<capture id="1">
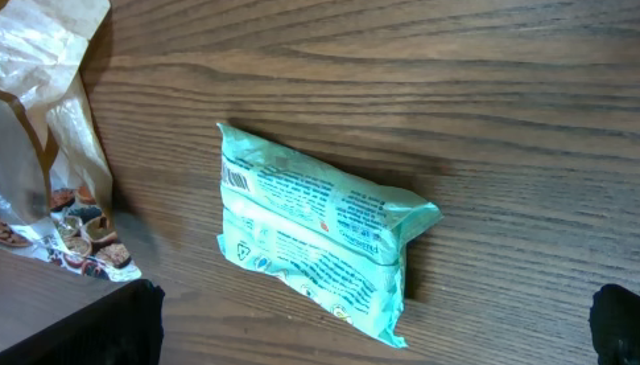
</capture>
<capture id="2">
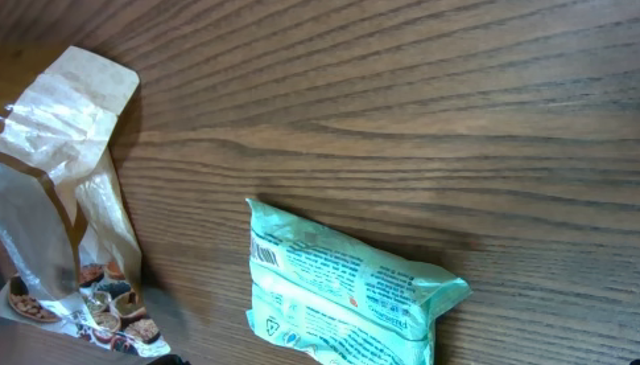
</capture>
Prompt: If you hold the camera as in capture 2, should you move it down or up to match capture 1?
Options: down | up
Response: down

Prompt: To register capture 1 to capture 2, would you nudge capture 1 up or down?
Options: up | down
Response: down

